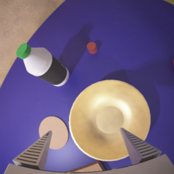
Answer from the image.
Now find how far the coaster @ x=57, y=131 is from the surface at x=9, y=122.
22.9 cm
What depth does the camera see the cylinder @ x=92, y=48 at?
That's 28.2 cm.
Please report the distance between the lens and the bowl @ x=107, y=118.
It's about 25.0 cm away.
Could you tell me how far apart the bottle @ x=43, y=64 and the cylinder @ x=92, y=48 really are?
Around 14.7 cm.
